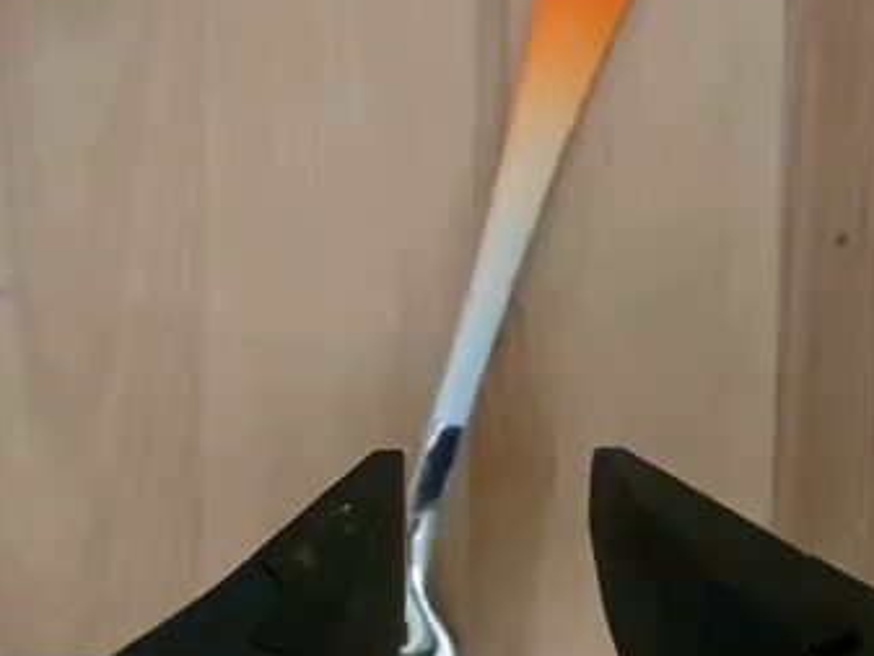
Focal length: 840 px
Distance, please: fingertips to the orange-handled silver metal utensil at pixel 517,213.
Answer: 0.054 metres
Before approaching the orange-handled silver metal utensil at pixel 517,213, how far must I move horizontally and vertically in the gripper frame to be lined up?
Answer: right by 0.007 metres, up by 0.029 metres
